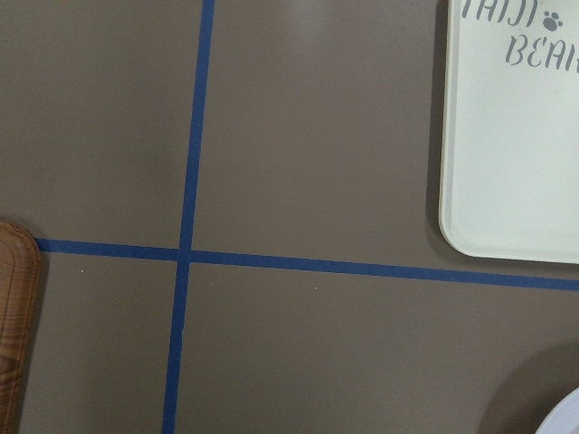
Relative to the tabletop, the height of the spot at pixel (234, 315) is 0 mm.
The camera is 356 mm above the tabletop.
